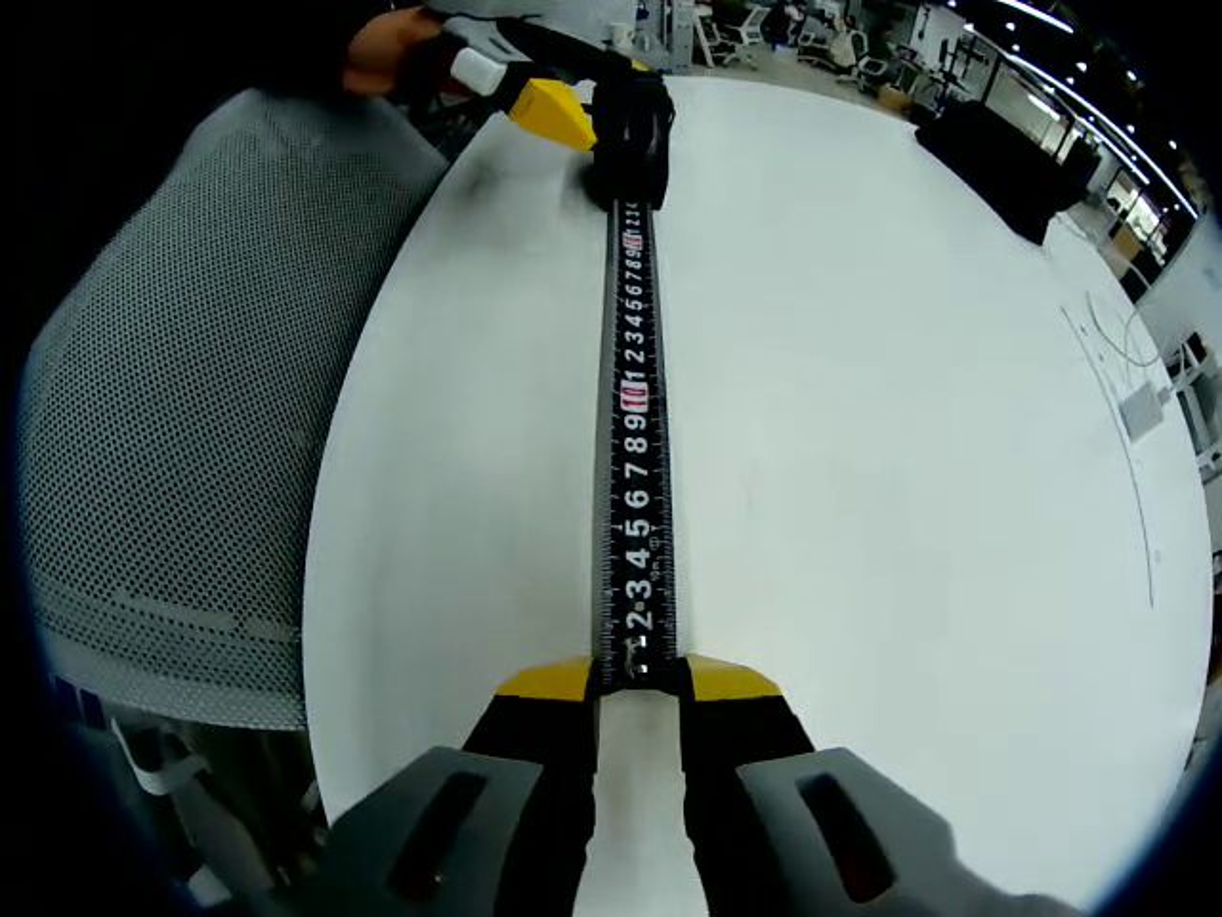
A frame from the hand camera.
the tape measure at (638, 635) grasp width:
2.4 cm
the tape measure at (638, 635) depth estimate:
11.8 cm
